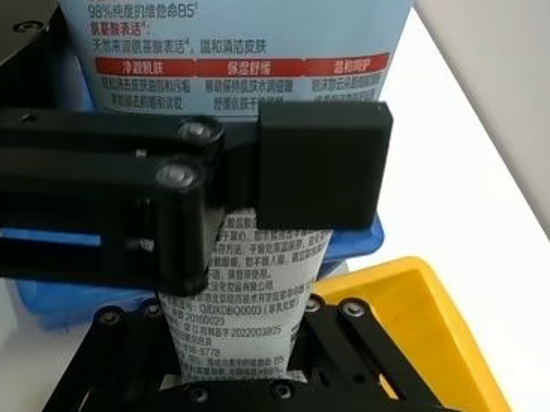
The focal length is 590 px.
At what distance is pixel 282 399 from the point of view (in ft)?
0.399

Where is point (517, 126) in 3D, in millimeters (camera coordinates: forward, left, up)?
(569, -219, 73)

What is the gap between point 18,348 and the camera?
37.0 centimetres

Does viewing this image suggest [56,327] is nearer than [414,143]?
Yes

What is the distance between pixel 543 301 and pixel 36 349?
0.394 meters

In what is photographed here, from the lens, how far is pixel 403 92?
23.67 inches

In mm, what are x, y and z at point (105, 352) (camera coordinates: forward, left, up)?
(140, 41, -36)

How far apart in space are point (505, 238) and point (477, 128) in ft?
0.399

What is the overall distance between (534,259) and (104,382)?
0.470m

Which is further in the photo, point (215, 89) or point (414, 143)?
point (414, 143)

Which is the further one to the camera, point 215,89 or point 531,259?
point 531,259

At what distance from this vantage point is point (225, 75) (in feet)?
0.316

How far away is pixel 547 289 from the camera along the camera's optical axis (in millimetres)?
514

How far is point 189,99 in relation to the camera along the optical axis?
0.322 ft

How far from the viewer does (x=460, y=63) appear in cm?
62.1

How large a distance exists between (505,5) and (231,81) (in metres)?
0.528

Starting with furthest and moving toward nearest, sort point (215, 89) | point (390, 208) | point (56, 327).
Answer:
1. point (390, 208)
2. point (56, 327)
3. point (215, 89)

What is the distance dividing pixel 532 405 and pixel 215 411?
1.321 ft

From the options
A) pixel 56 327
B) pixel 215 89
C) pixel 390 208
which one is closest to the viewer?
pixel 215 89

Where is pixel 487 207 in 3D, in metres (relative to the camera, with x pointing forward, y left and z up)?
(0.548, -0.185, -0.001)

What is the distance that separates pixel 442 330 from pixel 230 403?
0.314 metres

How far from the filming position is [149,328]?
0.144m

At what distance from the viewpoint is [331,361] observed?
14.3cm
